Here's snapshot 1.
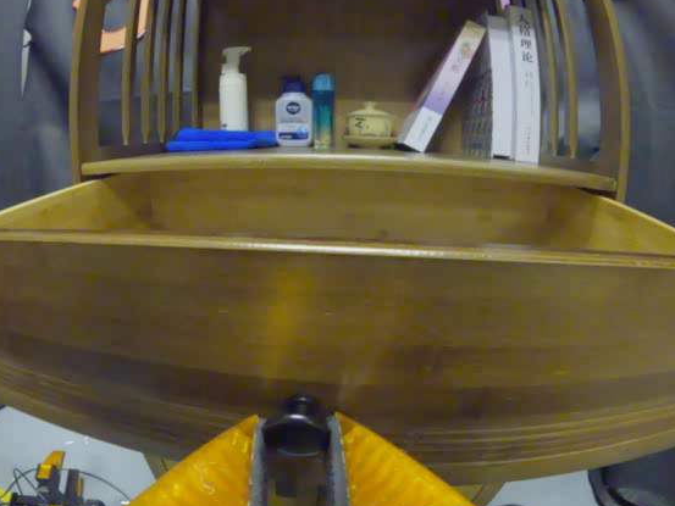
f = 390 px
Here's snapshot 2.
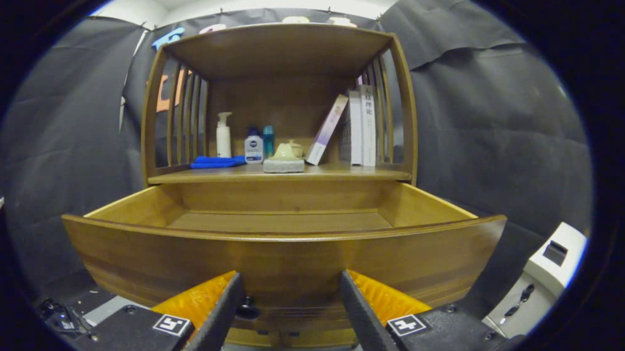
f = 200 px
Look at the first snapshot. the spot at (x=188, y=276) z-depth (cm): 13.2
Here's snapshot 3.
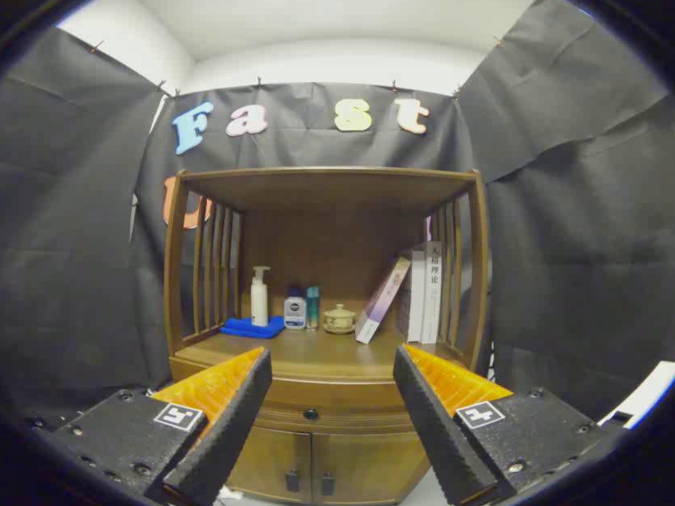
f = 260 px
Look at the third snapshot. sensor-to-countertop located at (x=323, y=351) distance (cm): 47.3
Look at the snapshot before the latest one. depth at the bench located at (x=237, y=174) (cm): 32.5
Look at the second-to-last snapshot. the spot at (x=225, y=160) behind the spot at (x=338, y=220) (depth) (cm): 8.9
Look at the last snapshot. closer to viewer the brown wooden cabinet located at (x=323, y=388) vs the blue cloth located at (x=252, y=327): brown wooden cabinet
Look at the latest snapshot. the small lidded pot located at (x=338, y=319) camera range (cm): 59.3
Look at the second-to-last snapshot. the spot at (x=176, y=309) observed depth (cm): 6.3
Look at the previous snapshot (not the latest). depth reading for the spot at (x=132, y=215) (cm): 22.3
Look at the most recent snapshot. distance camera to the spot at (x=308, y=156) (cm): 106.9
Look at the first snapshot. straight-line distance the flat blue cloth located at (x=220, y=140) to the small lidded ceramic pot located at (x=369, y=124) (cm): 21.2
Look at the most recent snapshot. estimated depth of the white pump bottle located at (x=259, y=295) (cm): 59.8
